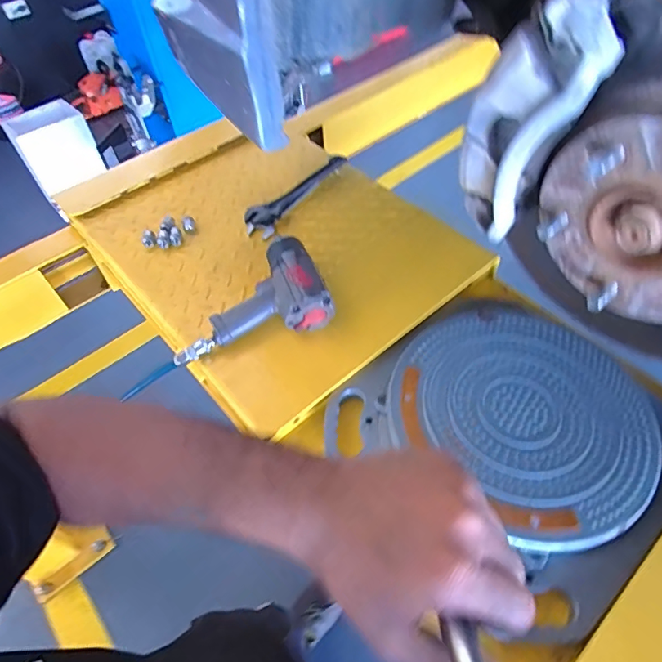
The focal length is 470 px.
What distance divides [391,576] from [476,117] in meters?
0.334

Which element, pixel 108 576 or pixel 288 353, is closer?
pixel 288 353

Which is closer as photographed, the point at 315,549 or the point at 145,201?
the point at 315,549

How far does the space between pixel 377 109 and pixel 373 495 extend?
1.262 metres

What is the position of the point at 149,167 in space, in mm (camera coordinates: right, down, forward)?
(-366, -330, 961)

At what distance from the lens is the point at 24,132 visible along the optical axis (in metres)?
2.239

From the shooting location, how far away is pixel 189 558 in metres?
1.472

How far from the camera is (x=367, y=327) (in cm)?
71.5

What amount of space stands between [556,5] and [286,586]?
1.423 m

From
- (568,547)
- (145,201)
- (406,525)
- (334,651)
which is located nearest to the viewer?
(406,525)

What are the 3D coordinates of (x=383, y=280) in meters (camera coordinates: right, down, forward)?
(0.086, -0.082, 0.772)

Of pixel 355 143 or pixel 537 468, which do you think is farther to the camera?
pixel 355 143

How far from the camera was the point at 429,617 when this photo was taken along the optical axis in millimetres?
239

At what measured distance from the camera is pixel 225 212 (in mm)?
903

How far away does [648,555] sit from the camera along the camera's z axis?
1.690 feet

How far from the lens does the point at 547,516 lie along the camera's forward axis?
0.535m

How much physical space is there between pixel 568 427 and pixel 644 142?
0.405 meters

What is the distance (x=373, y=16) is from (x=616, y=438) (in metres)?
0.602

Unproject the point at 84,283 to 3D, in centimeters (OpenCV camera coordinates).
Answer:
(-52.9, -10.3, 101.9)

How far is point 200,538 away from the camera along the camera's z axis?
1507mm

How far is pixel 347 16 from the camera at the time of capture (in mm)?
554

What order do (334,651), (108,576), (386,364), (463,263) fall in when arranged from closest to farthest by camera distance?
(386,364) → (463,263) → (334,651) → (108,576)

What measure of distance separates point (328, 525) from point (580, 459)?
0.458 metres
